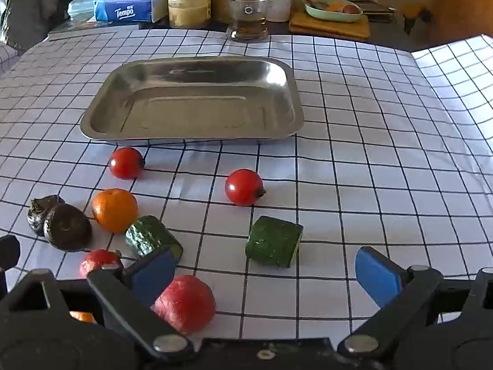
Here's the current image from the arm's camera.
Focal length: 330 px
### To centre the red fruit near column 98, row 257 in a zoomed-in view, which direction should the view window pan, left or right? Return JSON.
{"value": "left"}

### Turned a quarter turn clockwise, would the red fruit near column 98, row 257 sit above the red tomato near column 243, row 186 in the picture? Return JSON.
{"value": "yes"}

